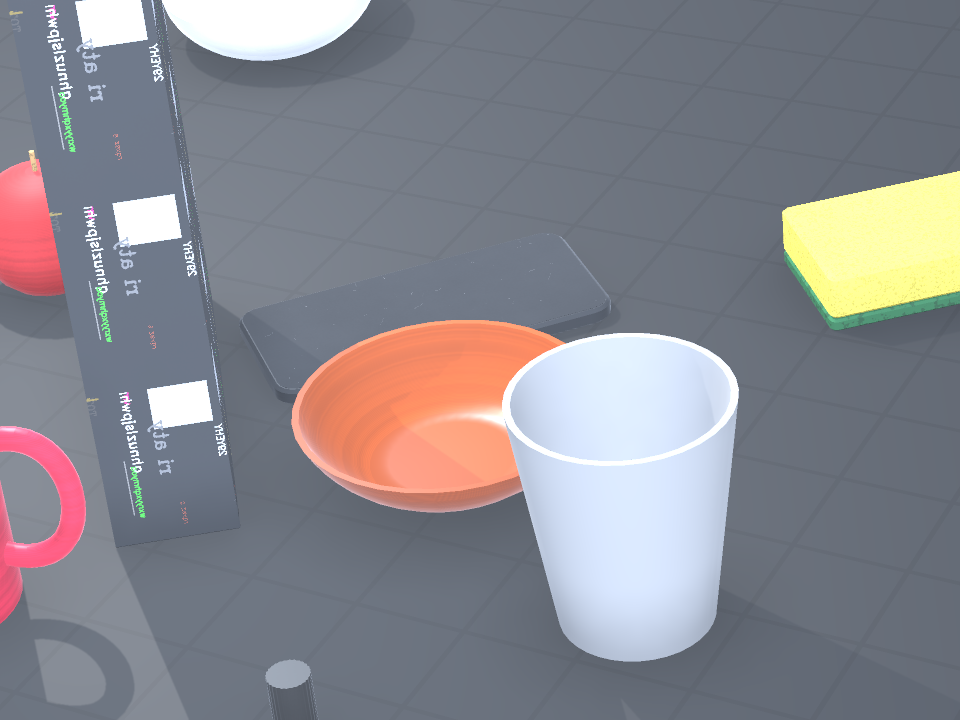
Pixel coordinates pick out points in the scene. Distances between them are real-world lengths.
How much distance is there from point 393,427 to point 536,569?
12.0 centimetres

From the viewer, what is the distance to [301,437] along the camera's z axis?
1249 mm

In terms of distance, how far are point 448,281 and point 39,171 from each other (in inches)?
7.86

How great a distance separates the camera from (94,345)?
1196mm

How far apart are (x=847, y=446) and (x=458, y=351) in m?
0.177

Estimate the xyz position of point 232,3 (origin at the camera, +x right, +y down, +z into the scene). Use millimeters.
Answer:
(-137, -198, 1658)

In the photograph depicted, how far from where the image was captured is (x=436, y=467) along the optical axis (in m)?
1.271

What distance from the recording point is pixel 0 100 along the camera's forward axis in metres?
1.604

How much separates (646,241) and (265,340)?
0.192 m

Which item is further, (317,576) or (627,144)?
(627,144)

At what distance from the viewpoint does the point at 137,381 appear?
1208 millimetres

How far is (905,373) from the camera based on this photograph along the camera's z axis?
51.36 inches

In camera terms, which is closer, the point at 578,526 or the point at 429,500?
the point at 578,526

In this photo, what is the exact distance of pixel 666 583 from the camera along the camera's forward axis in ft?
3.711

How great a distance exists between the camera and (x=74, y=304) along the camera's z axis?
1185 millimetres

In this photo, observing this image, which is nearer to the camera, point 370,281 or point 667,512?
point 667,512

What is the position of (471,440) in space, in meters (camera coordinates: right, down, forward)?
(-0.004, 0.035, 1.285)
